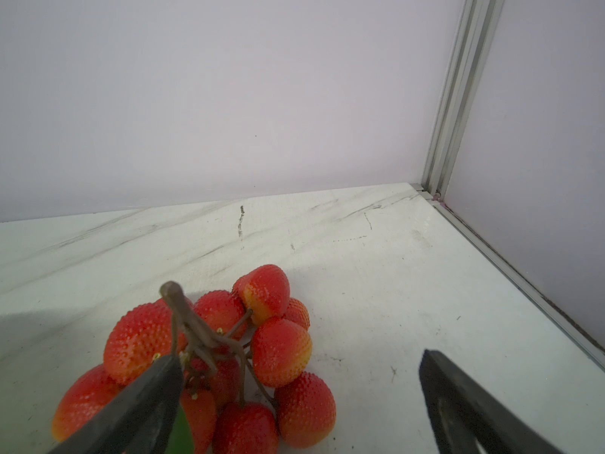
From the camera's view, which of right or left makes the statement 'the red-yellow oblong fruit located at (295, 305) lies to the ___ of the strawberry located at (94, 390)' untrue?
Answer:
left
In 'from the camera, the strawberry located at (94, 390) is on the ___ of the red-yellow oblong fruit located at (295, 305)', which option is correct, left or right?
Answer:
left
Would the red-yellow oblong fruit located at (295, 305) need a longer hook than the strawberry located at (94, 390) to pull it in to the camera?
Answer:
yes
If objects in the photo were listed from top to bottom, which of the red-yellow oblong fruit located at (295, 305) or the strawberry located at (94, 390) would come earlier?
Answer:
the red-yellow oblong fruit
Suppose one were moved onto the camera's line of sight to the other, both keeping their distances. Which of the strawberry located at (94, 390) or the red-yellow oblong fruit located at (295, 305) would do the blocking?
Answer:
the strawberry
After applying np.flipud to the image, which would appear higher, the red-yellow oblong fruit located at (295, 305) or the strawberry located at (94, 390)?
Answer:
the strawberry
